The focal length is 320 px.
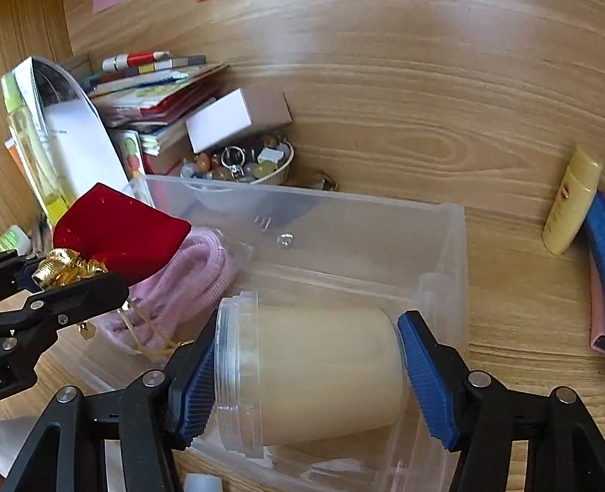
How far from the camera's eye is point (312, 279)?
241 mm

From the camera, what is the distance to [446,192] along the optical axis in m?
0.290

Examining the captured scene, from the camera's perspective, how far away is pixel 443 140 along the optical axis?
0.259m

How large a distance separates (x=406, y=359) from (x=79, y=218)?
18.6cm

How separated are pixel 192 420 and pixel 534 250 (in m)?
0.300

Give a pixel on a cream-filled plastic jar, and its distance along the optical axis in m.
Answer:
[319, 368], 0.095 m

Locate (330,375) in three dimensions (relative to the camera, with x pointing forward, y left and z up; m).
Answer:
(0.095, -0.009, -0.041)

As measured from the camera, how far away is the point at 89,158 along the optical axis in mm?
264

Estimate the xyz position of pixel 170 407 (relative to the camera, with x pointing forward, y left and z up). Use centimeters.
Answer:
(6.8, 3.4, -4.1)

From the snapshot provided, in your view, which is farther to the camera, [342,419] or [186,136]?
[186,136]

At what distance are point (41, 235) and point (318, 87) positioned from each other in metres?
0.388

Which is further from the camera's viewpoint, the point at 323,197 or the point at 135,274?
the point at 323,197

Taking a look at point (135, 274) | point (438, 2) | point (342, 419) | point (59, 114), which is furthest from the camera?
point (59, 114)

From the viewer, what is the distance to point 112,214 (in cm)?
17.1

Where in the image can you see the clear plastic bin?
(442, 266)

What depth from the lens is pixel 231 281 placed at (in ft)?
0.799

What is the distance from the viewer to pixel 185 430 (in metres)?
0.064

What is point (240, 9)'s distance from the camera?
23.9 centimetres

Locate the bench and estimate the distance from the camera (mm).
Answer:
(523, 297), 205 mm

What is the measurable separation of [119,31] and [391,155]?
373mm
